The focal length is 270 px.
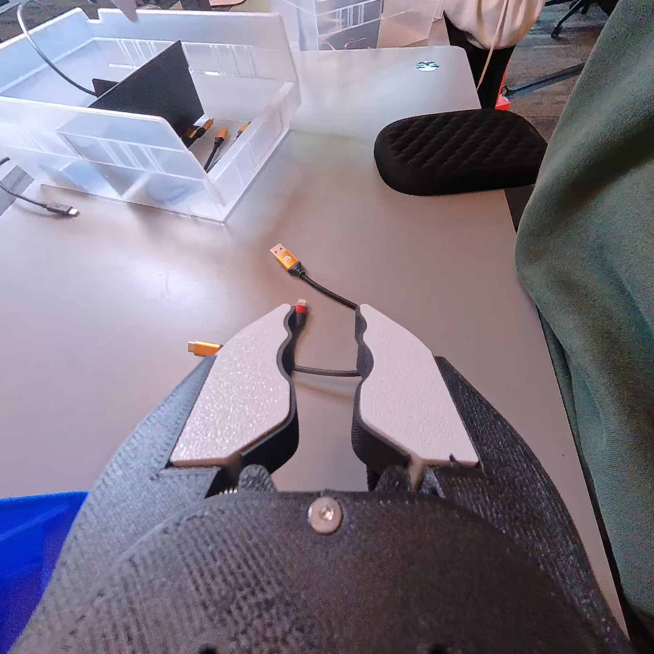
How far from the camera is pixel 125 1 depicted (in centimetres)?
25.4

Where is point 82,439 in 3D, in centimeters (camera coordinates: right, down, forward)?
(-17.1, 7.9, 19.2)

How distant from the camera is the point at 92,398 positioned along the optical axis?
20.6cm

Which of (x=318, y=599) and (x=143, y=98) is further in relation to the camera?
(x=143, y=98)

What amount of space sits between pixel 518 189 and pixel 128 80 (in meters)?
0.427

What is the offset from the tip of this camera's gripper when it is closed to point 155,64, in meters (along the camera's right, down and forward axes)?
(-0.192, -0.284, 0.163)

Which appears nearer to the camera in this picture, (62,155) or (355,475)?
(355,475)

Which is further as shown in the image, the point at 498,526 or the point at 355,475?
the point at 355,475

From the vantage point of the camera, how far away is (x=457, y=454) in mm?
64

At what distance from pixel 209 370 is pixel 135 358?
178 mm

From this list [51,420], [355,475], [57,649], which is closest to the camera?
[57,649]

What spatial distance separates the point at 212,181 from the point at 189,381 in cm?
22.1

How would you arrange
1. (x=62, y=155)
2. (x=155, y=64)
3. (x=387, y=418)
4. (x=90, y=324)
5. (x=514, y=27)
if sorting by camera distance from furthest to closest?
(x=514, y=27) → (x=155, y=64) → (x=62, y=155) → (x=90, y=324) → (x=387, y=418)

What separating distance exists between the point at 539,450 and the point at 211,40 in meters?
0.514

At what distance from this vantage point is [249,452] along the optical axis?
0.064 meters

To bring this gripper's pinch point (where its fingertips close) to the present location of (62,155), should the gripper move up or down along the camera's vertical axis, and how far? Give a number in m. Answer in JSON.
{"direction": "up", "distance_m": 0.162}

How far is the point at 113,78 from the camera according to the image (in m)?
0.394

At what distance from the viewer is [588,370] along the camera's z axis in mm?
178

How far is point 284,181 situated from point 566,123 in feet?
0.827

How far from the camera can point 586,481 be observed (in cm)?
16.9

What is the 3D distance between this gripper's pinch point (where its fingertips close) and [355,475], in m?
0.107

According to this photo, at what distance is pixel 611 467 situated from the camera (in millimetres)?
159

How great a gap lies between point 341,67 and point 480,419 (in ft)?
1.949

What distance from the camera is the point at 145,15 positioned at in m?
0.320

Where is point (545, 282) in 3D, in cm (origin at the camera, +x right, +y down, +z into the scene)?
(16.4, -3.4, 20.6)

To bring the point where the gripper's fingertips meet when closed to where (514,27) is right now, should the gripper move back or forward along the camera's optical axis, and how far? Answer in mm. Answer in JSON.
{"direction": "forward", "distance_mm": 445}

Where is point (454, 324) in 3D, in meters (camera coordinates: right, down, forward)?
(0.102, -0.002, 0.218)
